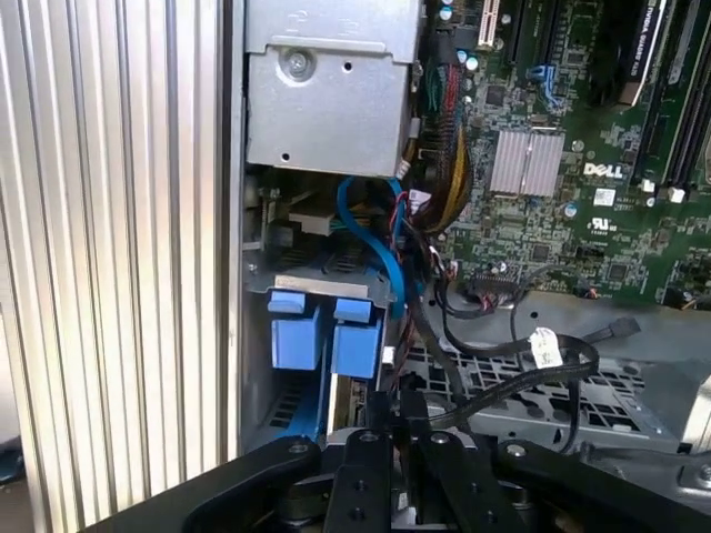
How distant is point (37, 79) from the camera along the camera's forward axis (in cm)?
34.8

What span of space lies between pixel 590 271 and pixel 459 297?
0.097m

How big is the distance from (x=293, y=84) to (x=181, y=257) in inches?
9.74

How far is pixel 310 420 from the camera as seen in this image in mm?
287

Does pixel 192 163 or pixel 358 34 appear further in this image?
pixel 192 163

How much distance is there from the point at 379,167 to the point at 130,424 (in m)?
0.399

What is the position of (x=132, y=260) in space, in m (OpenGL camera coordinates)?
(-0.197, 0.010, -0.384)

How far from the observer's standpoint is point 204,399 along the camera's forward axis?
16.40 inches

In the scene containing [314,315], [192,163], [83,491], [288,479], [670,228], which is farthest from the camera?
[83,491]

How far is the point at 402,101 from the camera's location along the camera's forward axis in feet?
0.565

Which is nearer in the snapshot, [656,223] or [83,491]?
[656,223]

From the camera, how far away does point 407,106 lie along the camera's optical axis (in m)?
0.197

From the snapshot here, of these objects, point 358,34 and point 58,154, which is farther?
point 58,154

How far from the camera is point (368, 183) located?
10.67 inches

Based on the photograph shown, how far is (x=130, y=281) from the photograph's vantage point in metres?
0.390

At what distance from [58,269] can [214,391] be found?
0.592 feet

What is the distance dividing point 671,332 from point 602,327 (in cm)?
5.1

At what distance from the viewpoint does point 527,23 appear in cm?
28.1

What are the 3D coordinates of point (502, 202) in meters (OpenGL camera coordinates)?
(0.105, 0.050, -0.316)

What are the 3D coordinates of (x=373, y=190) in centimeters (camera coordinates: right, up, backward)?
(1.1, 5.0, -27.0)

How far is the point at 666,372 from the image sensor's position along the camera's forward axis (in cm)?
28.7

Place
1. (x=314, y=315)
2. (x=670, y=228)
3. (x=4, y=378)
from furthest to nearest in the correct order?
1. (x=4, y=378)
2. (x=670, y=228)
3. (x=314, y=315)

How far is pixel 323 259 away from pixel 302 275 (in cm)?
3.2
